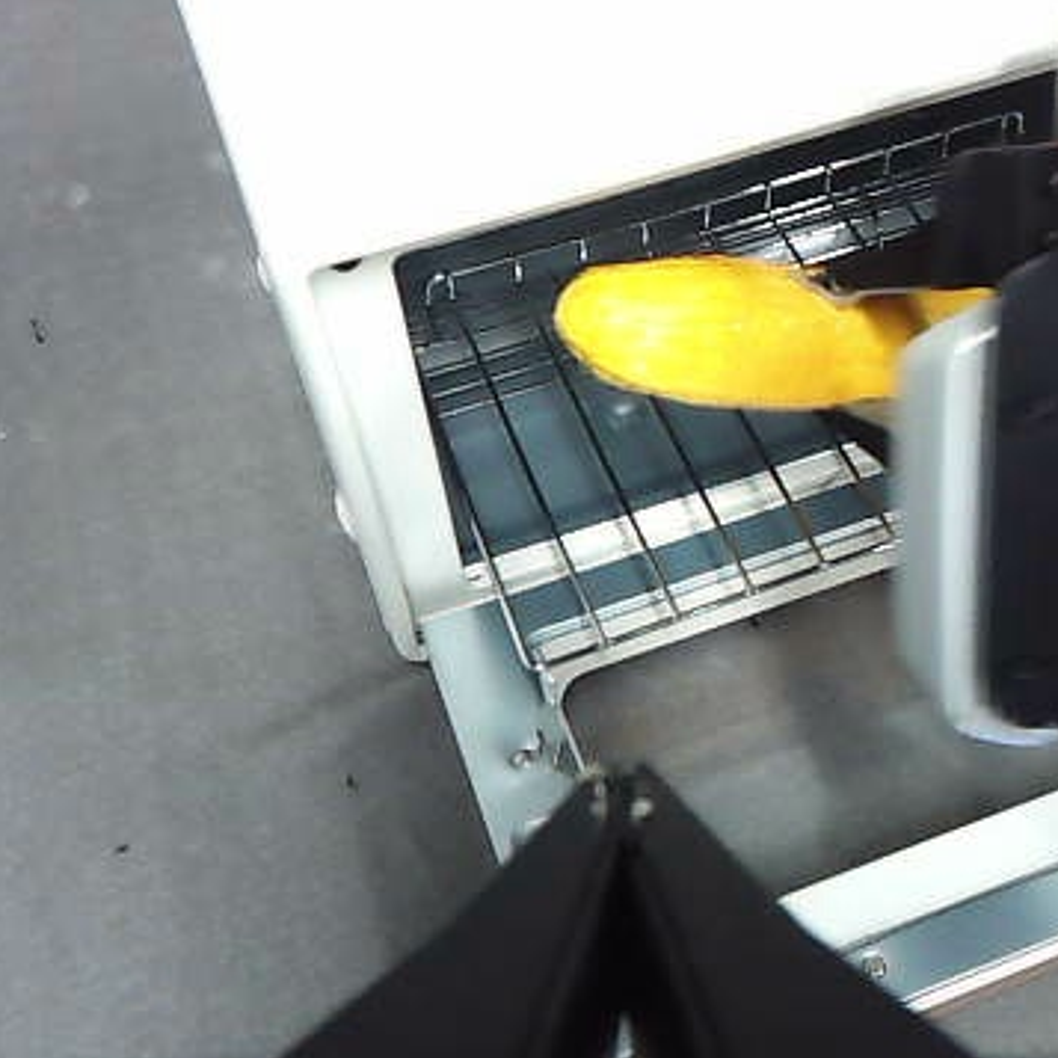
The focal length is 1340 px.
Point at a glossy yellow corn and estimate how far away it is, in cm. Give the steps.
Location: (721, 330)
Edge pixels: (758, 408), (777, 264)
Size in pixels = sqrt((777 - 758)^2 + (408 - 264)^2) = 145 px
Physical size: about 3.6 cm
Depth = focal length * physical size / size in pixels = 1340 * 3.6 / 145 = 33.3 cm
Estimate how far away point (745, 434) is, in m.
0.422
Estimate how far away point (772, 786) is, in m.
0.433
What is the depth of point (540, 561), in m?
0.420
